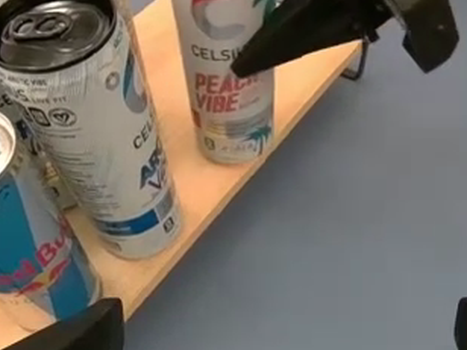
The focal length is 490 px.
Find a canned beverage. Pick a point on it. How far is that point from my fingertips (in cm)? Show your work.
Where the fingertips would meet: pixel (291, 319), depth: about 11.0 cm
Canned beverage: pixel (56, 35), depth: about 18.6 cm
Ahead = object depth - fingertip depth = 18.6 - 11.0 = 7.6 cm
Right of the fingertips: about -8.2 cm
Down from the fingertips: about -9.5 cm
Distance = sqrt(ahead^2 + right^2 + down^2) = sqrt(7.6^2 + (-8.2)^2 + (-9.5)^2) = 14.7 cm
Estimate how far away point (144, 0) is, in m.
0.543
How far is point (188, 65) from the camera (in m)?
0.280
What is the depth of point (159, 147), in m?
0.254
